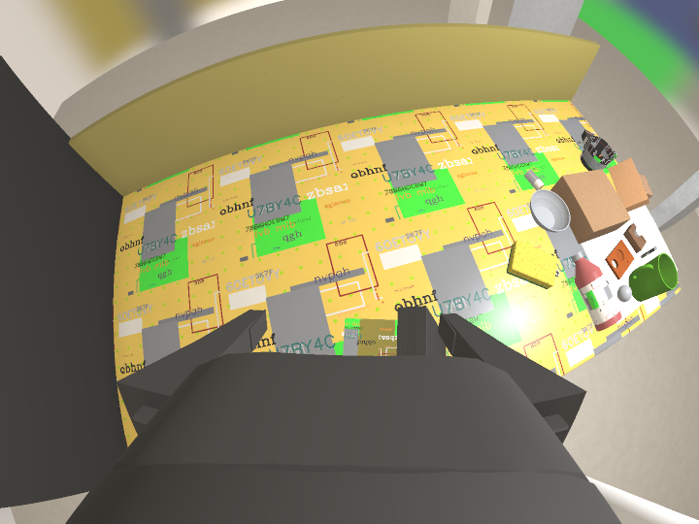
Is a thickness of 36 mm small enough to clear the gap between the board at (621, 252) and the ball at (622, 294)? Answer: No
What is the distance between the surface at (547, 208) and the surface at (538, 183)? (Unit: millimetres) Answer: 61 mm
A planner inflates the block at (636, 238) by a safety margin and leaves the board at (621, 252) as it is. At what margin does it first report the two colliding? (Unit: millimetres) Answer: 31 mm
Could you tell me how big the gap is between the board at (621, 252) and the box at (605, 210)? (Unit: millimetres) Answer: 30 mm
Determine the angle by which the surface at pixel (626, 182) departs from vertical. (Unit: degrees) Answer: 34 degrees
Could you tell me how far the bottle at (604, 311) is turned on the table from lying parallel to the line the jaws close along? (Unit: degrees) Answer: 68 degrees
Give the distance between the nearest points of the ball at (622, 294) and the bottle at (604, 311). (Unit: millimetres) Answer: 53 mm
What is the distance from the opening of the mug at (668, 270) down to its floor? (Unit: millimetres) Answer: 111 mm
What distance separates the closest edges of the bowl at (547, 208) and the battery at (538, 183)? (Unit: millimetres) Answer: 20 mm
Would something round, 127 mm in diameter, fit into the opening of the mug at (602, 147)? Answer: No
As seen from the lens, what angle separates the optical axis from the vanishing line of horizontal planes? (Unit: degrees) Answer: 68 degrees
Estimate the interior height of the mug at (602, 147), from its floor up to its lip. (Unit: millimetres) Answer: 69 mm
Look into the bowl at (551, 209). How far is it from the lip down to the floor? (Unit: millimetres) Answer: 35 mm
